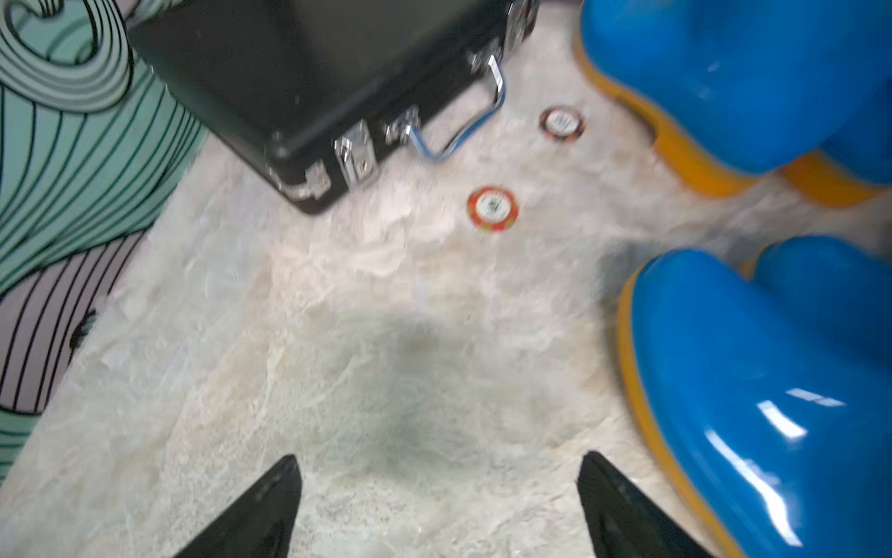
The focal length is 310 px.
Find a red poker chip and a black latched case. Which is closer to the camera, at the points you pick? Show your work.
Red poker chip: pixel (494, 210), depth ≈ 24.6 cm
Black latched case: pixel (298, 76), depth ≈ 21.5 cm
Comparison: 21.5 < 24.6
Closer to the camera: black latched case
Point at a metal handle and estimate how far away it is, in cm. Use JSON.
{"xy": [407, 126], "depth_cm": 24.1}
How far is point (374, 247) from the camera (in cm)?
23.4
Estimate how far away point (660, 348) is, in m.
0.163
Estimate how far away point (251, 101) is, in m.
0.206
